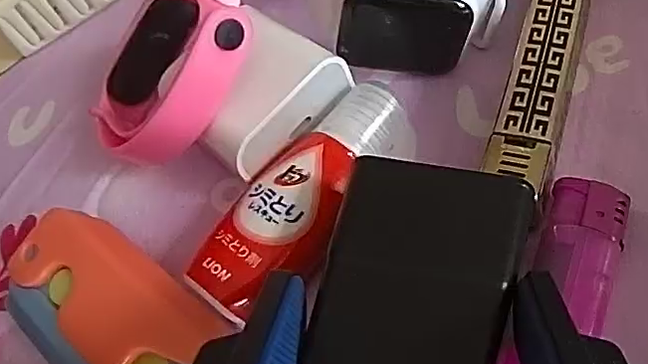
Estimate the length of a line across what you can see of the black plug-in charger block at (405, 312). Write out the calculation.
Physical size: about 3.9 cm
Edge pixels: (318, 287), (501, 340)
Apparent size = sqrt((501 - 318)^2 + (340 - 287)^2) = 191 px
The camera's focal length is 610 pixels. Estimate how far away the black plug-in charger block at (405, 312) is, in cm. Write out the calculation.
Distance from the camera = focal length * physical size / apparent size = 610 * 3.9 / 191 = 12.5 cm
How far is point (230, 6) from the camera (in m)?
0.16
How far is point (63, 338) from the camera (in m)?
0.13
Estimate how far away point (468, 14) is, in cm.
16.6
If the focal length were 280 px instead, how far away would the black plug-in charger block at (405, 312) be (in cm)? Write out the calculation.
Distance from the camera = focal length * physical size / apparent size = 280 * 3.9 / 191 = 5.7 cm
